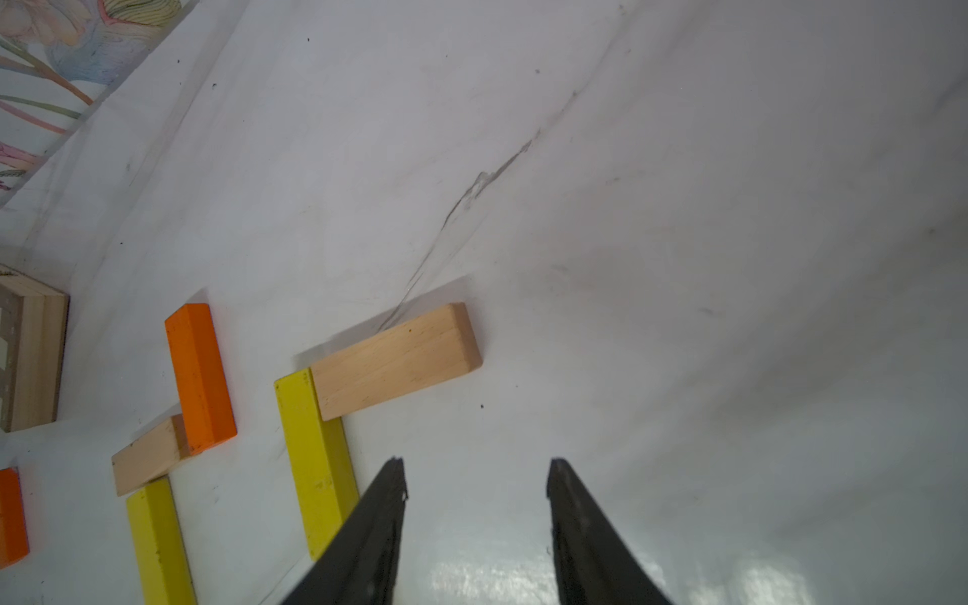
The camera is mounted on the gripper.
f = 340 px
Query: tcp to the beige plank near (x=395, y=361) along the approach axis, how far
Measure in centimeters.
Result: ~6.1 cm
Query: Estimate the left/right move needed to align the gripper with the beige plank near (x=395, y=361). Measure in centimeters.
Result: 3.7 cm to the left
